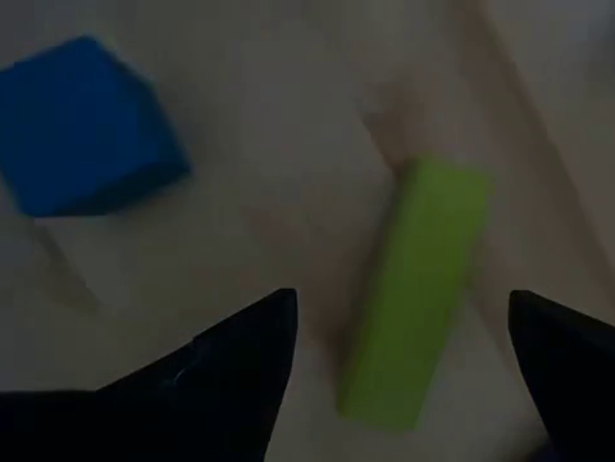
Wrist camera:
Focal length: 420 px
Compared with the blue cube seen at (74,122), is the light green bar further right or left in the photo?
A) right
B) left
A) right
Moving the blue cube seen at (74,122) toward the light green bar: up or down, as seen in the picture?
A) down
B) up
A) down
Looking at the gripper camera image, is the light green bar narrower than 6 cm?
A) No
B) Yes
B) Yes
